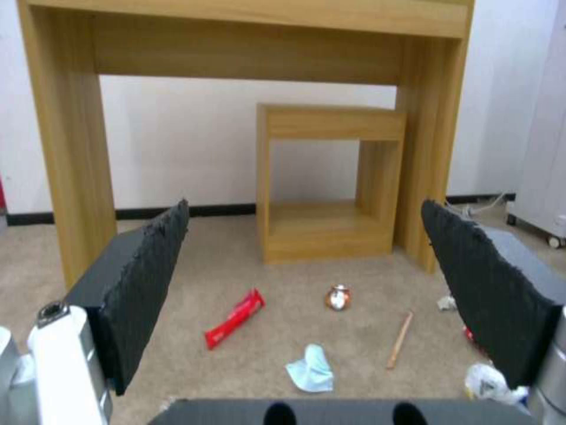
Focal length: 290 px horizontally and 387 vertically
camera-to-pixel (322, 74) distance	1.25 m
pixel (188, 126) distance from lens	1.48 m
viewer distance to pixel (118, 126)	1.42 m
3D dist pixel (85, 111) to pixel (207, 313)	0.71 m
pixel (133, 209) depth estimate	1.50 m
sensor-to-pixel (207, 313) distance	0.92 m
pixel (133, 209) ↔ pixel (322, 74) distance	1.11 m
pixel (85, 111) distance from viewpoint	1.00 m
